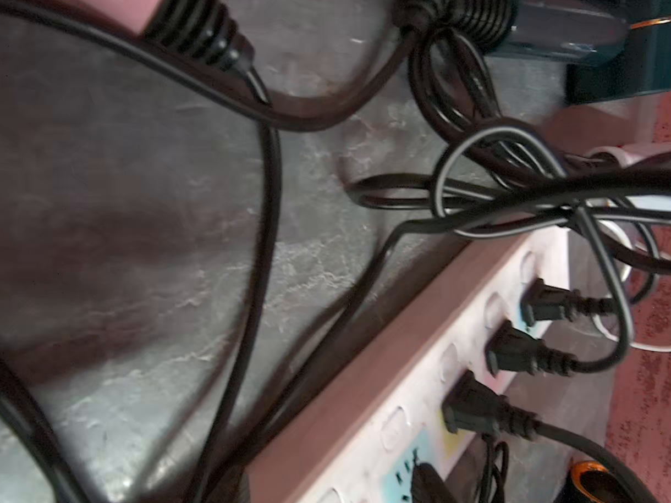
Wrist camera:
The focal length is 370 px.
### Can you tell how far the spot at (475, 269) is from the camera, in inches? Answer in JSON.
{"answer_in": 7.9}

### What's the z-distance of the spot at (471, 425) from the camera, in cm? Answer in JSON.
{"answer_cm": 17.3}

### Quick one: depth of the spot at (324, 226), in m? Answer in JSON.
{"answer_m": 0.157}

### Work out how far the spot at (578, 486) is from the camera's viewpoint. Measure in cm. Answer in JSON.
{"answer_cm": 43.1}

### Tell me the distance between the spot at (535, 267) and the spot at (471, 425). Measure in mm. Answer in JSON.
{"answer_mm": 102}

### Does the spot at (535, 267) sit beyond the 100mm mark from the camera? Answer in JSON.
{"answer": true}

